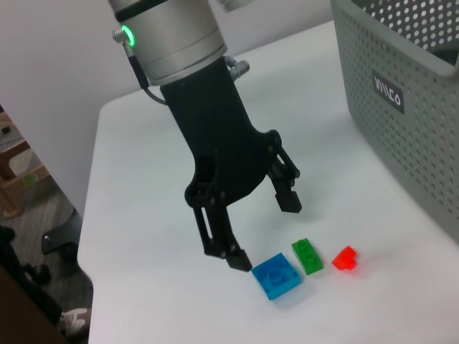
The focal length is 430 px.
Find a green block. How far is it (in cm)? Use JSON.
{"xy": [308, 254], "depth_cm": 37.4}
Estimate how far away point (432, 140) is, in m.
0.315
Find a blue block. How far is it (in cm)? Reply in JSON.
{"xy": [279, 276], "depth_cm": 36.7}
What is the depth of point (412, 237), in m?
0.369
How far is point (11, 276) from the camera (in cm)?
109.1
